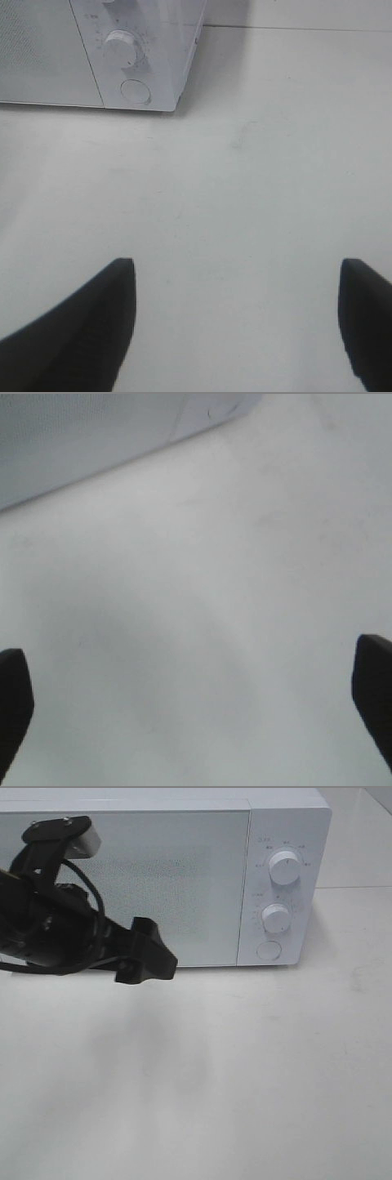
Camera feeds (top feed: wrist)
**Question:** Work out how far the gripper fingertips are from the microwave at pixel 60,49.
(A) 44.3 cm
(B) 94.8 cm
(C) 20.7 cm
**Answer:** A

